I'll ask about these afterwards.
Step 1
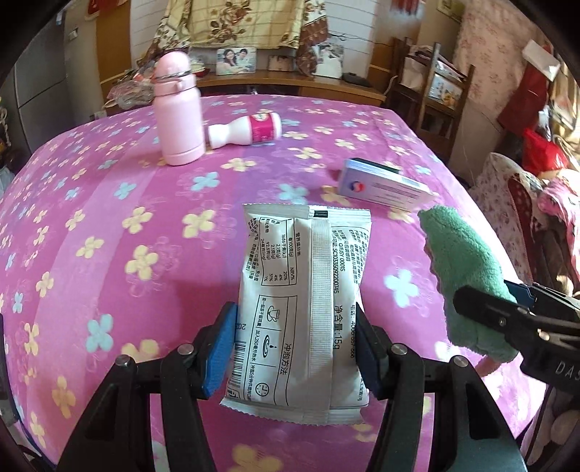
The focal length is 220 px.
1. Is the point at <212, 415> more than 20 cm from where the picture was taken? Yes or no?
no
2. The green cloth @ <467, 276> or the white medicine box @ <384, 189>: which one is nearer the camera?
green cloth
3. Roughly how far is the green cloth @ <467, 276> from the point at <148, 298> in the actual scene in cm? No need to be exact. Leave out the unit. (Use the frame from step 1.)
24
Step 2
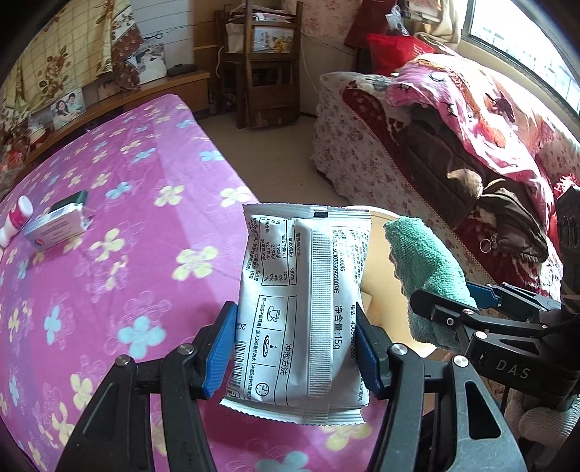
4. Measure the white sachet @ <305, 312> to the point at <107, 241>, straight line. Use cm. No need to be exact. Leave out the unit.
23
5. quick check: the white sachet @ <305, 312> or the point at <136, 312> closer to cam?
white sachet @ <305, 312>
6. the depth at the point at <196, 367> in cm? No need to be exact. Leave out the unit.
7
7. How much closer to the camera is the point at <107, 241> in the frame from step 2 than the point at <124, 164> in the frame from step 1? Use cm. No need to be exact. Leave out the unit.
10
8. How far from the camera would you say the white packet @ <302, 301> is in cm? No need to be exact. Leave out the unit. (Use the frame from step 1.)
10
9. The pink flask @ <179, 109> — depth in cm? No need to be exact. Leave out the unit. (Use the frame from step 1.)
22
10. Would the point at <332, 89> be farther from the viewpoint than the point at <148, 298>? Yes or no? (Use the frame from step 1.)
yes
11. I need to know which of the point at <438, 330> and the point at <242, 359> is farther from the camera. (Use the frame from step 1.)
point at <438, 330>
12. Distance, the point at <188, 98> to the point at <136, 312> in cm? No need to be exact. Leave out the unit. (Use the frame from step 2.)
140
